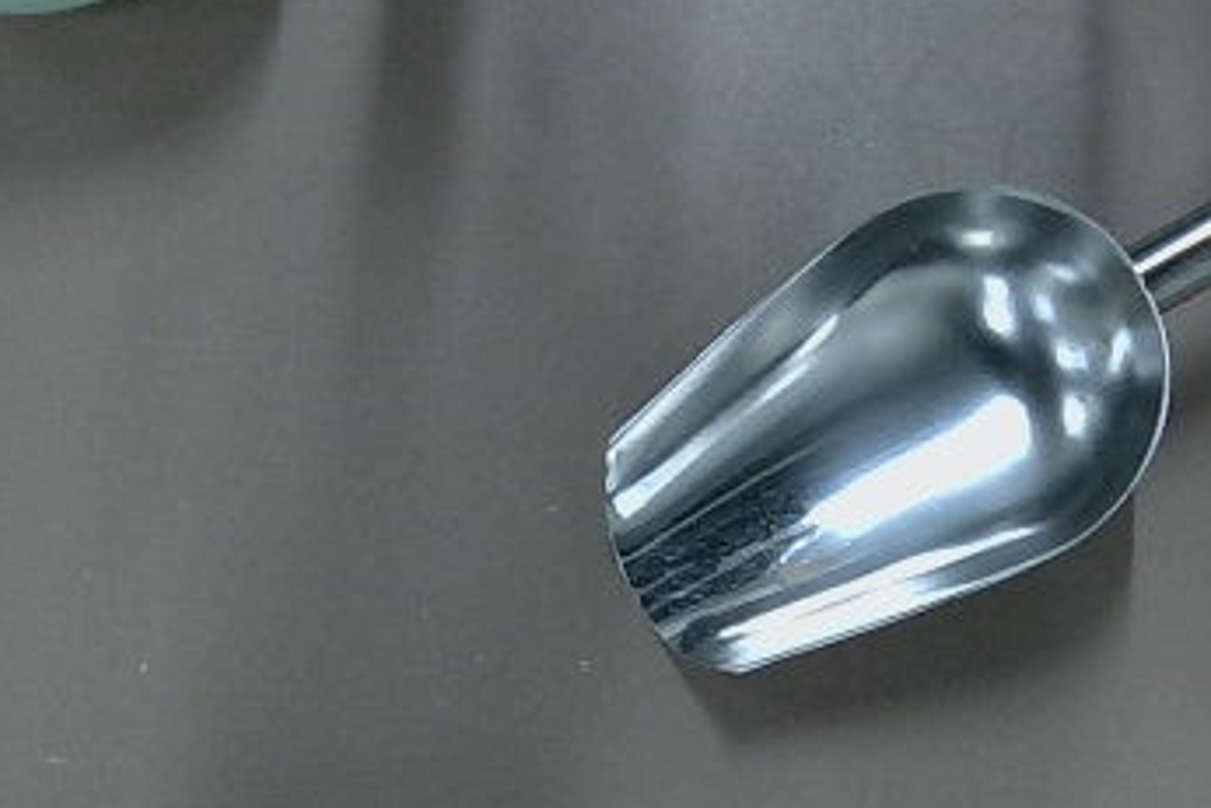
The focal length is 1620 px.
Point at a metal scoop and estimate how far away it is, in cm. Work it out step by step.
Position in the image: (932, 407)
Edges: (983, 190), (1132, 488)
Size in the image = sqrt((1132 - 983)**2 + (488 - 190)**2) = 333 px
Real size ~ 8.3 cm
Depth = focal length * real size / size in the image = 1620 * 8.3 / 333 = 40.4 cm
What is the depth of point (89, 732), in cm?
42.2
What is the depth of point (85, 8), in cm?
45.3
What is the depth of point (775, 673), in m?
0.424
